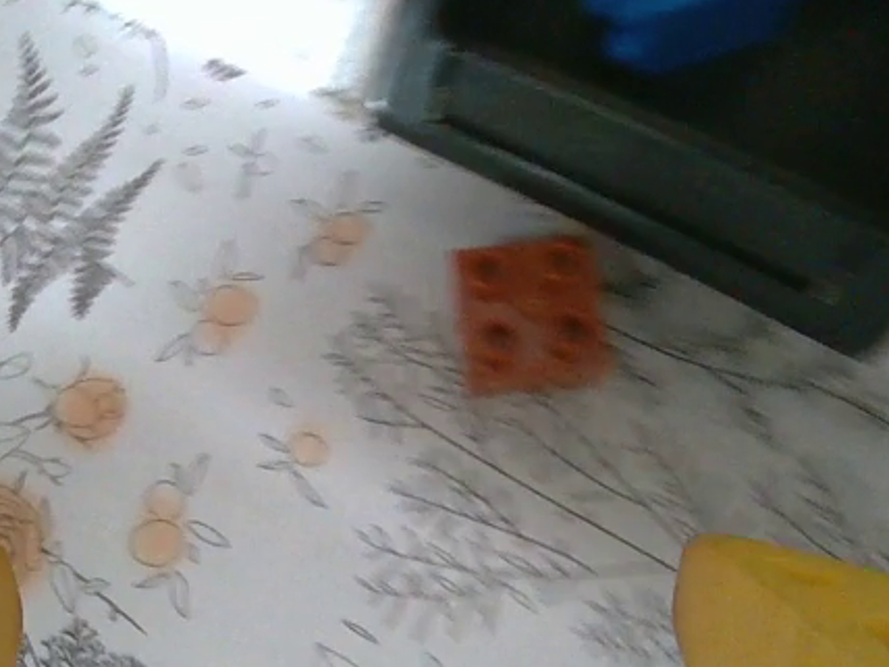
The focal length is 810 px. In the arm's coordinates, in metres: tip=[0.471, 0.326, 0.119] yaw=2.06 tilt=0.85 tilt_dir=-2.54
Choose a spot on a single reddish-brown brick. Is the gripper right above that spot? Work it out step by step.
Single reddish-brown brick: pixel (528, 314)
Spot straight below the gripper: (399, 599)
Error right in the picture: about 0.033 m
Error up in the picture: about 0.057 m
Picture right, in the arm's axes = (cos(yaw), sin(yaw)) = (cos(2.06), sin(2.06)) = (-0.470, 0.883)
Picture up, in the arm's axes = (-sin(yaw), cos(yaw)) = (-0.883, -0.470)
Move = error right * picture right + error up * picture up = 0.033 * (-0.470, 0.883) + 0.057 * (-0.883, -0.470) = (-0.066, 0.002) m
New position = tip + move = (0.471, 0.326) + (-0.066, 0.002) = (0.405, 0.328) m
Distance to move = sqrt((-0.066)^2 + 0.002^2) = 0.066 m
Lined up (within 0.02 m)? 0.066 >= 0.02, so no
